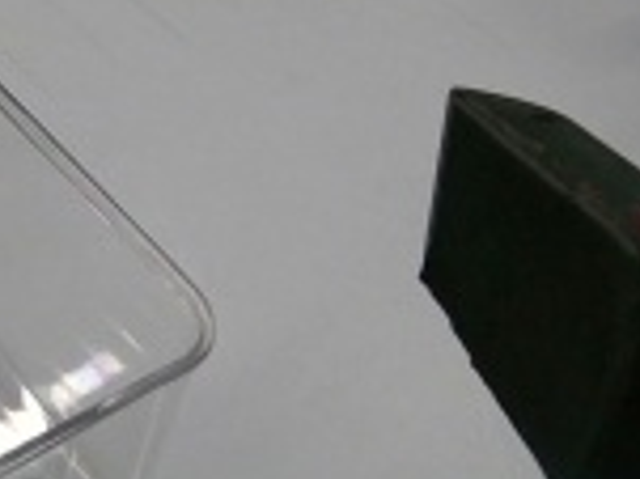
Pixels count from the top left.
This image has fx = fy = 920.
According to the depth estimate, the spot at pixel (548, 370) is 9.5 cm from the camera.
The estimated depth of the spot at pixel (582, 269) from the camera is 8.9 cm.
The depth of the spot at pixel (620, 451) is 9.0 cm.
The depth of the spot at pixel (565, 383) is 9.3 cm.
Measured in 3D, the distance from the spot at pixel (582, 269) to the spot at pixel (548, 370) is 1.2 cm.
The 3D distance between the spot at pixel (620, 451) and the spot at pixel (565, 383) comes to 0.7 cm.
